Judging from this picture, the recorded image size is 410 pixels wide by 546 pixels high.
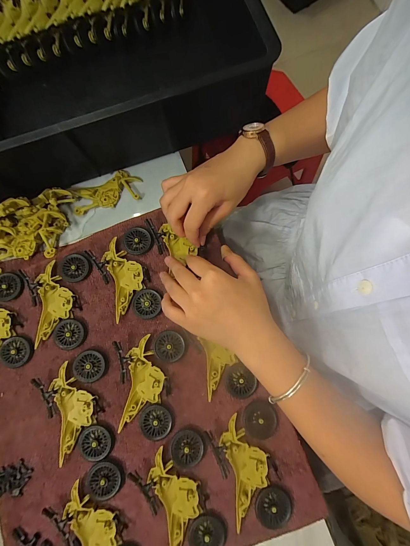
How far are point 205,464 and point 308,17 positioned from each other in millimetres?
2020

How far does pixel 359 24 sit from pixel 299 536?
2.130m

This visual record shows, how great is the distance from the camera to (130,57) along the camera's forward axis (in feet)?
1.332

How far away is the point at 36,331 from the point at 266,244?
13.33 inches

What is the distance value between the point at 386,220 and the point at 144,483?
339 mm

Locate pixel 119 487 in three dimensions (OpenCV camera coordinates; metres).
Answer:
(-0.093, 0.233, 0.269)

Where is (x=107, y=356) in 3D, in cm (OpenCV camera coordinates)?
(-11.9, 10.3, 30.3)

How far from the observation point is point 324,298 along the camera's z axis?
0.234m

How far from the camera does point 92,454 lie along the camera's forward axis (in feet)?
0.903

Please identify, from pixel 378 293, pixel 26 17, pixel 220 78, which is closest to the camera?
pixel 378 293

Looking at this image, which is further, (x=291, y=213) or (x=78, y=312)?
(x=291, y=213)

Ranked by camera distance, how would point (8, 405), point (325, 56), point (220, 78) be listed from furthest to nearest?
1. point (325, 56)
2. point (8, 405)
3. point (220, 78)

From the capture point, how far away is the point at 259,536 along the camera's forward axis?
25.8 cm

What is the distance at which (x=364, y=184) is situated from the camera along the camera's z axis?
0.592ft

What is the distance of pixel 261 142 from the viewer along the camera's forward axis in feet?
0.895

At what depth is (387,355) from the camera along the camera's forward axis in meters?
0.180

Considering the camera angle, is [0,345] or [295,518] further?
[0,345]

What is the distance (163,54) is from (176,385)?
514 mm

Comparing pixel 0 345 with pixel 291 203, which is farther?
pixel 291 203

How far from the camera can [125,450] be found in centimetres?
28.2

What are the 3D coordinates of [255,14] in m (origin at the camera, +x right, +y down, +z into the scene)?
(0.056, -0.285, 0.274)

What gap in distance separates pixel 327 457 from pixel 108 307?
0.929ft

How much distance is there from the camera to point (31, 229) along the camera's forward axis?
0.318 metres
